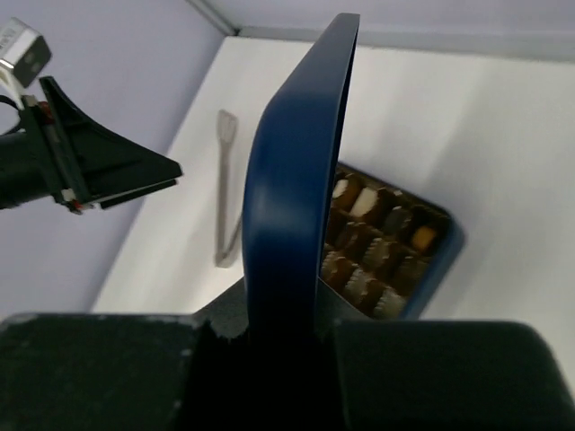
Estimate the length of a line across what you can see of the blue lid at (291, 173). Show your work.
Actual span ~ 1.5 cm
Edges: (248, 167), (332, 179)
Span in the image = sqrt((332 - 248)**2 + (179 - 167)**2) = 85 px
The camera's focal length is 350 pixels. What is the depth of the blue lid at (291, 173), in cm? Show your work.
Distance = focal length * actual span / span in the image = 350 * 1.5 / 85 = 6.2 cm
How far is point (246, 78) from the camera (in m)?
0.643
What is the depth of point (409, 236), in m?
0.358
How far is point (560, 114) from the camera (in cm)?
34.0
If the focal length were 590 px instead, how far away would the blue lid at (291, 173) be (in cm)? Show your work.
Distance = focal length * actual span / span in the image = 590 * 1.5 / 85 = 10.4 cm
